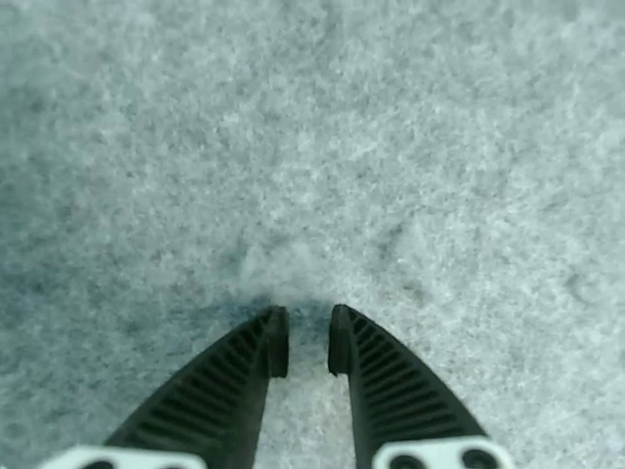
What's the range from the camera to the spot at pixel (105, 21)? 11.1 cm
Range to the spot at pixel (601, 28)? 12.6 cm
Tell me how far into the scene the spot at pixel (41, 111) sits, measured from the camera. 11.1 cm
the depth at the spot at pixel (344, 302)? 12.4 cm
